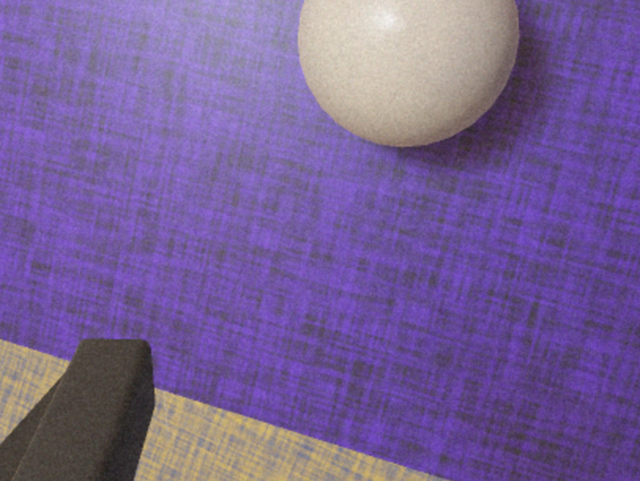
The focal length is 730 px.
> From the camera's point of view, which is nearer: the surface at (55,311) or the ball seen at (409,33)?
the ball seen at (409,33)
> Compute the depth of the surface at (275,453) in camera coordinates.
roughly 247 mm
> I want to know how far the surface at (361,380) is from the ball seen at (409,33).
roughly 118 mm
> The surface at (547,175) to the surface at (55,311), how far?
roughly 168 mm
